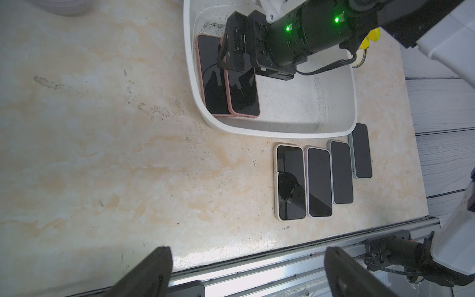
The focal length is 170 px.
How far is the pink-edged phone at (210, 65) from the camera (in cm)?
29.5
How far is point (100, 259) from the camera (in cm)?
22.3
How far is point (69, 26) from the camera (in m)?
0.243
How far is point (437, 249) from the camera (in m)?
0.350
